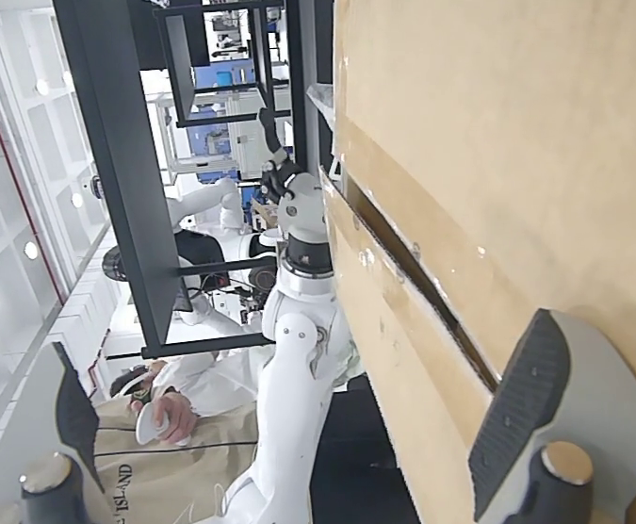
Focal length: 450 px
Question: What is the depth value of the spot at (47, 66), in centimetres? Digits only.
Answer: 503.5

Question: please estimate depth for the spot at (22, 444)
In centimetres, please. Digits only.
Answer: 8.3

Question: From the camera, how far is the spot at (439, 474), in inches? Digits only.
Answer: 7.3

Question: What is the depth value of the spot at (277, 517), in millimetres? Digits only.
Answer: 547

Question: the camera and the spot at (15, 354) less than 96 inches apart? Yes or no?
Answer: no

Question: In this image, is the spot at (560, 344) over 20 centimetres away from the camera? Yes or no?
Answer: no

